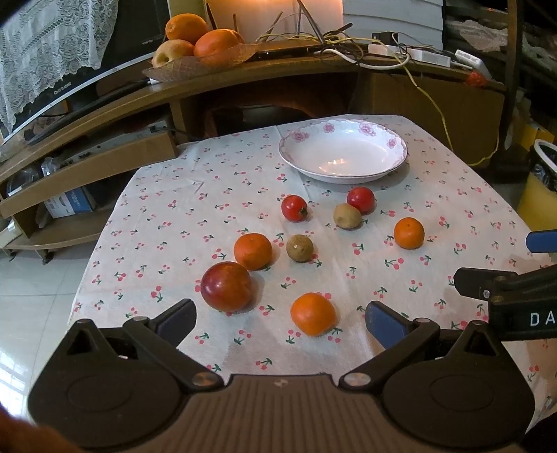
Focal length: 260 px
What depth does the camera see the spot at (322, 216) at?
29.0 cm
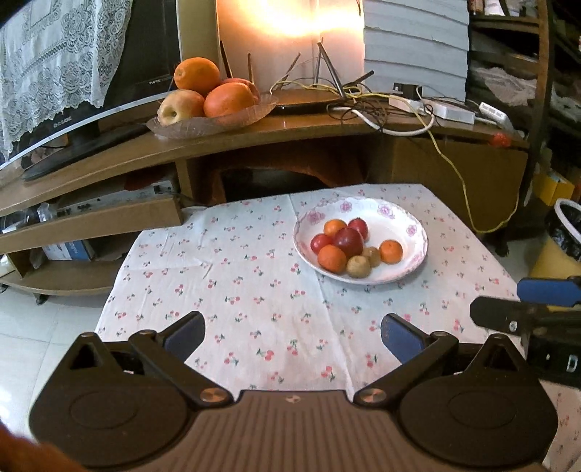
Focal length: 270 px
What depth does the camera see the spot at (101, 342) at?
7.3 cm
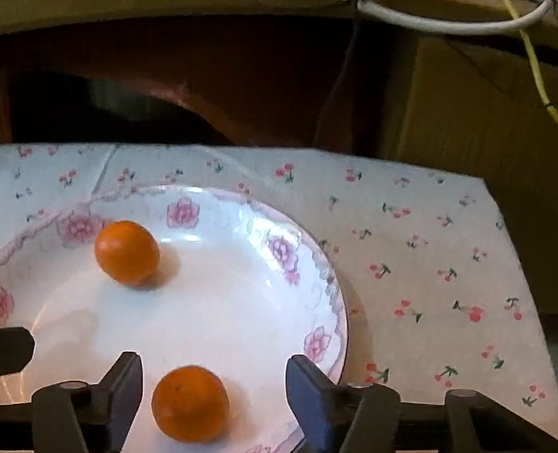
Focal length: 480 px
What depth does the camera see the spot at (183, 291) at?
23.9 cm
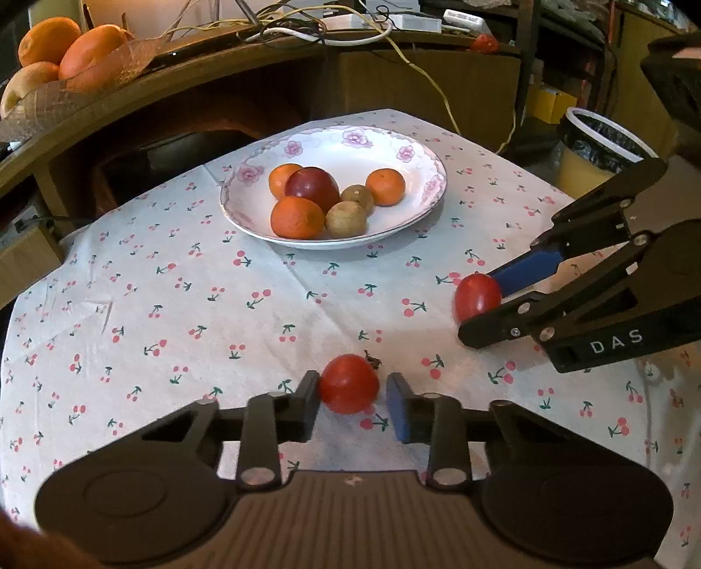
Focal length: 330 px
What depth does the camera see the spot at (217, 68) at?
26.6 cm
